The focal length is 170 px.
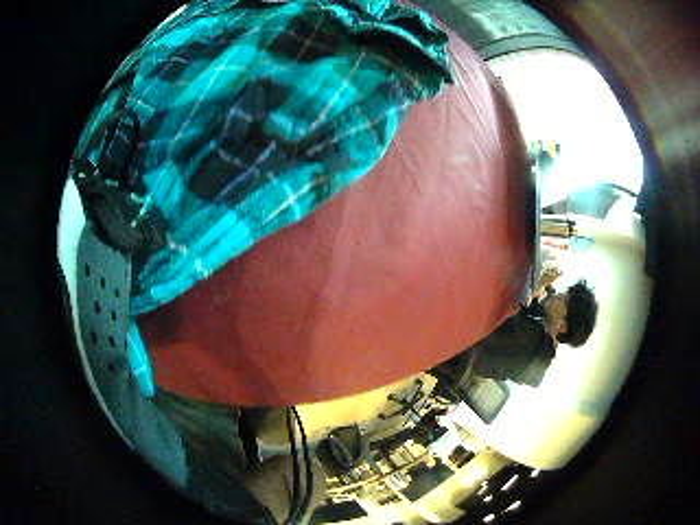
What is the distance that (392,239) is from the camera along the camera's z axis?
116 mm

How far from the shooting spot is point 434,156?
5.00 inches

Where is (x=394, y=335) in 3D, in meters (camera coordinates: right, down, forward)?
(0.035, 0.081, 0.128)

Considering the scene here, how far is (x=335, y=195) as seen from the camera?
0.10 m

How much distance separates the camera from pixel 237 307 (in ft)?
0.26

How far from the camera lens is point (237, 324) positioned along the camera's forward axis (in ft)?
0.26

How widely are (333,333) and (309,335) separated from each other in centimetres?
1.6

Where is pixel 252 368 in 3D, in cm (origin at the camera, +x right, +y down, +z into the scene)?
(-6.7, 8.6, 8.3)

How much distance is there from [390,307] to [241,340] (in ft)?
0.34

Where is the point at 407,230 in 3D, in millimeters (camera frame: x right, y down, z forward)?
(40, -6, 121)

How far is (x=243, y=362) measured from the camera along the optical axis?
3.17 inches

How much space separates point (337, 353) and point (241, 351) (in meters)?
0.07

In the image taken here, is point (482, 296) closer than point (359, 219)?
No

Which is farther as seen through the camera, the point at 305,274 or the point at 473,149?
the point at 473,149

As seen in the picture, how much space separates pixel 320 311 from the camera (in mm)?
99

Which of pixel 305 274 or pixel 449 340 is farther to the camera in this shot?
pixel 449 340

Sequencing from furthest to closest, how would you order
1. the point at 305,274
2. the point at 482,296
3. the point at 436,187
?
the point at 482,296, the point at 436,187, the point at 305,274

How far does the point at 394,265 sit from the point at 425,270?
34 millimetres

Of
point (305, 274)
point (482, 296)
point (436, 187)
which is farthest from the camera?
point (482, 296)

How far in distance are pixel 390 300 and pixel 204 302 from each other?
0.12 metres

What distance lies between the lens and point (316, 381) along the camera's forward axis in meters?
0.10

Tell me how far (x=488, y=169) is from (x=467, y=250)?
0.398 ft

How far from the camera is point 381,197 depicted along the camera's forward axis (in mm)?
109
